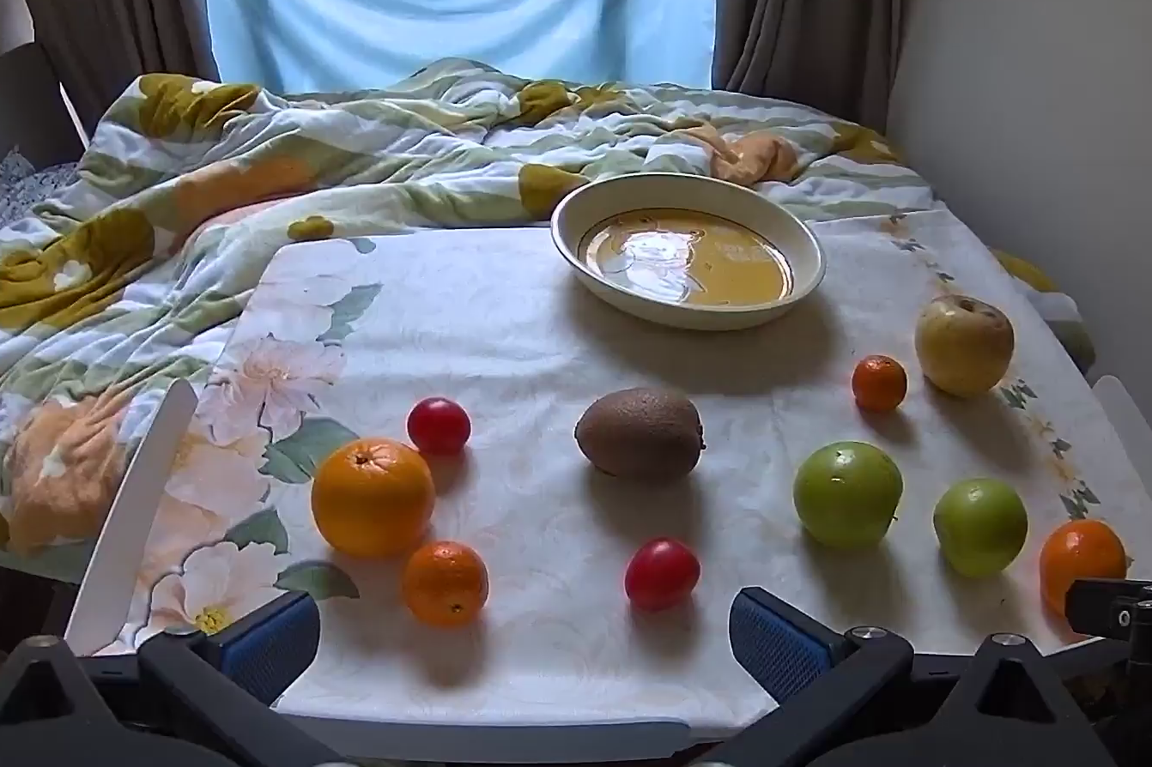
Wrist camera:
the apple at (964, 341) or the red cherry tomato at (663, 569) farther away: The apple
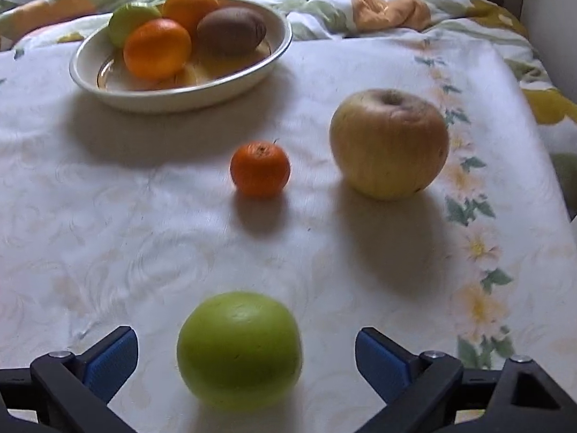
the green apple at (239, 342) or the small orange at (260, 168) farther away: The small orange
